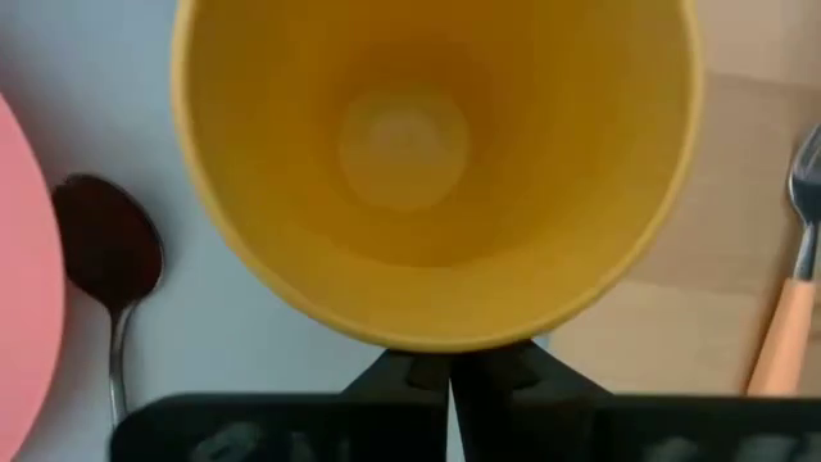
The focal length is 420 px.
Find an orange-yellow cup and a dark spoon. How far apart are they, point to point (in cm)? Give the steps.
Orange-yellow cup: at (423, 154), depth ≈ 15.8 cm
Dark spoon: at (109, 250), depth ≈ 15.7 cm
Difference in the image plane ≈ 12.5 cm
Depth difference = 15.8 - 15.7 = 0.1 cm
Straight-line distance = √(difference in the image plane² + depth difference²) = √(12.5² + 0.1²) = 12.5 cm
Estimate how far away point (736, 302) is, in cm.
19.3
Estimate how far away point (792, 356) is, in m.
0.191
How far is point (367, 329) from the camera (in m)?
0.065
